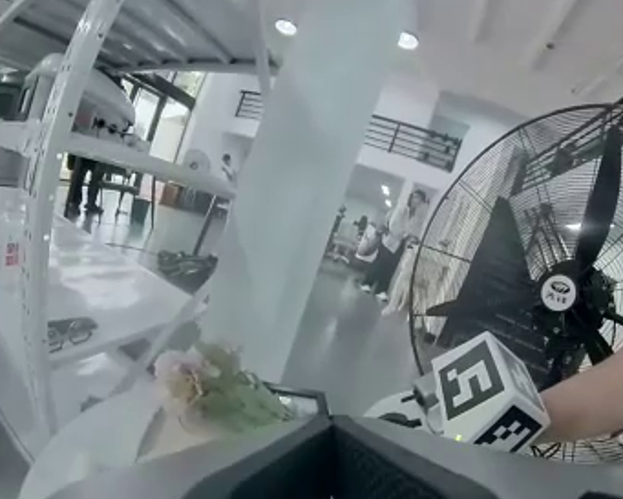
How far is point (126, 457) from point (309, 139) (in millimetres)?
653

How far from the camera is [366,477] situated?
7.2cm

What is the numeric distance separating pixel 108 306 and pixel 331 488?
0.781m

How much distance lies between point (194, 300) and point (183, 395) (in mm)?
501

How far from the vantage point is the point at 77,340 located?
1.544ft

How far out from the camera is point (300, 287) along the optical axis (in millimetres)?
726

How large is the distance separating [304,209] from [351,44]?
1.359ft

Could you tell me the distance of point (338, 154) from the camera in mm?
652

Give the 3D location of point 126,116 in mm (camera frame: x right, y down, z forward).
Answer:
(-603, -446, 780)

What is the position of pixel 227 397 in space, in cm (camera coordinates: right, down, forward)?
(-10.4, 17.8, 30.0)

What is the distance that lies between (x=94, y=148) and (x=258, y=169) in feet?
1.180

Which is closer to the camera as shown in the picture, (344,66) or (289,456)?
(289,456)

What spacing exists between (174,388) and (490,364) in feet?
1.009

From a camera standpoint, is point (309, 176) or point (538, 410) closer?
point (538, 410)

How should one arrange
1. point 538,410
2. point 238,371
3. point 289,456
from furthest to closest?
point 238,371 > point 538,410 > point 289,456

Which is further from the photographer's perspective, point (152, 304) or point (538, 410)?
point (152, 304)

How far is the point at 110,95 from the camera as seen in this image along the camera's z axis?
0.677 metres

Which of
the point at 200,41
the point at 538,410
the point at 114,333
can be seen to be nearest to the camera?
the point at 538,410

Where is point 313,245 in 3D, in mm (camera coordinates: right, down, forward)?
(4, -10, 703)

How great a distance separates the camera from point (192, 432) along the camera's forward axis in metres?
0.260

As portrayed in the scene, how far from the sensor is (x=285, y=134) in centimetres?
62.5

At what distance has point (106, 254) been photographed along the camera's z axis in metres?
0.919

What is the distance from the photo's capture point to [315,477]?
7.9 centimetres
